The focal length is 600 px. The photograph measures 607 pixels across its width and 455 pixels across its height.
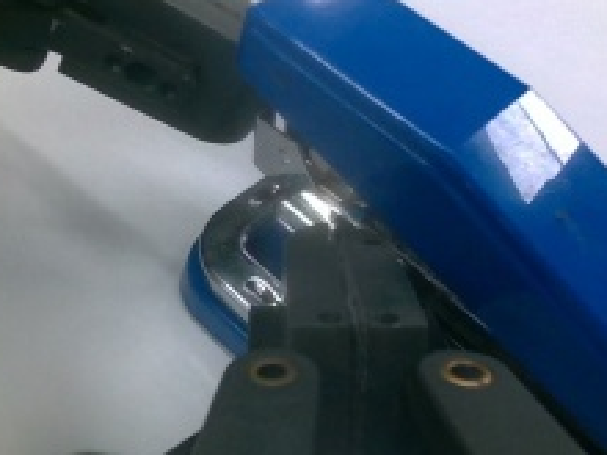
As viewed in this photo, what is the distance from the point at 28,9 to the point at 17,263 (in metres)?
0.07

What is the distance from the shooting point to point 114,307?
13.1 centimetres

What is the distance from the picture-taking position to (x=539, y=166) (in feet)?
0.28

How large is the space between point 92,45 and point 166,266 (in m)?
0.06

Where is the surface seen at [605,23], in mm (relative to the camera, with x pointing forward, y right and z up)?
(218, 107, 73)

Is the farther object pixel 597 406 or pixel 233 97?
pixel 233 97

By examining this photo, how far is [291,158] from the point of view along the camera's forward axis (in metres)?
0.12

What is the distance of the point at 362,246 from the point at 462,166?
18 millimetres

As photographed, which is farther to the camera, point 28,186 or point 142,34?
point 28,186

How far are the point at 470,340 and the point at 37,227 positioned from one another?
4.26 inches

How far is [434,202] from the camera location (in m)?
0.08

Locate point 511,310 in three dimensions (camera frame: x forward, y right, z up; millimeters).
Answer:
(86, 29, -12)

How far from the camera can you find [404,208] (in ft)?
0.27

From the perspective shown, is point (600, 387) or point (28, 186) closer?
point (600, 387)

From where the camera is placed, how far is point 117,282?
0.14 metres

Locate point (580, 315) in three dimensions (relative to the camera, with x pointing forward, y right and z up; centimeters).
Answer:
(7.9, 3.6, -1.2)

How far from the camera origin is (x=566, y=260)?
0.267 feet

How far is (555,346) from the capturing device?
84 millimetres

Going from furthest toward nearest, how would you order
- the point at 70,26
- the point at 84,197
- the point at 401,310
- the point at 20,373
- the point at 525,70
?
the point at 525,70, the point at 84,197, the point at 20,373, the point at 70,26, the point at 401,310

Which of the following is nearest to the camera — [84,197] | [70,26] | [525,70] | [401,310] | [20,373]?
[401,310]

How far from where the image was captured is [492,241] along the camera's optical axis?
8.4cm

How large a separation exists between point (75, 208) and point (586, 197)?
0.12 meters

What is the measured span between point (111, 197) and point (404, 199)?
9.4 cm
